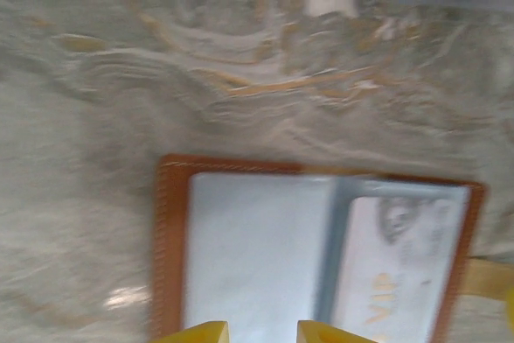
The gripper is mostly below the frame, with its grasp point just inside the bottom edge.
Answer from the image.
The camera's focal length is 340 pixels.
### does the gripper need to shift right to line up with the whitish rectangular credit card at pixel column 399, row 244
Reply YES or NO.
YES

### How far in front of the tool tip does the whitish rectangular credit card at pixel column 399, row 244 sit along the approach axis, ignoring sideways offset? Tell me briefly.
I'd say 0.066 metres.

